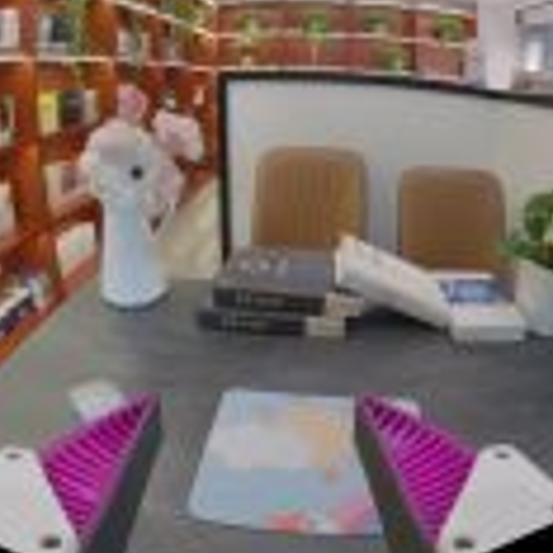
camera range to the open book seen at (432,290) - 70.4 centimeters
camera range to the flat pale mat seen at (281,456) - 43.2 centimeters
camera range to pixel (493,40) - 362.2 centimeters
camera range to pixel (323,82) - 146.7 centimeters
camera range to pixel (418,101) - 144.9 centimeters
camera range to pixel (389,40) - 402.8 centimeters
